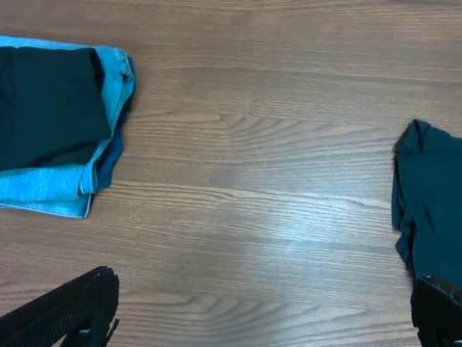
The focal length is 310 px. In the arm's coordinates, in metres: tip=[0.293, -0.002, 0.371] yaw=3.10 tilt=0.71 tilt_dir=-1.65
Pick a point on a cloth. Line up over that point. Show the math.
Cloth: at (51, 191)
Spot straight below the gripper: (258, 260)
Offset right in the image ≈ -0.283 m
Offset up in the image ≈ 0.089 m
Image right, in the arm's axes = (cos(yaw), sin(yaw)) = (cos(3.10), sin(3.10)) = (-0.999, 0.042)
Image up, in the arm's axes = (-sin(yaw), cos(yaw)) = (-0.042, -0.999)
Move = offset right * image right + offset up * image up = -0.283 * (-0.999, 0.042) + 0.089 * (-0.042, -0.999) = (0.279, -0.101) m
New position = tip + move = (0.293, -0.002) + (0.279, -0.101) = (0.572, -0.103) m
Length of the move = sqrt(0.279^2 + (-0.101)^2) = 0.297 m
Lined up before moving (within 0.02 m)? 0.297 >= 0.02, so no
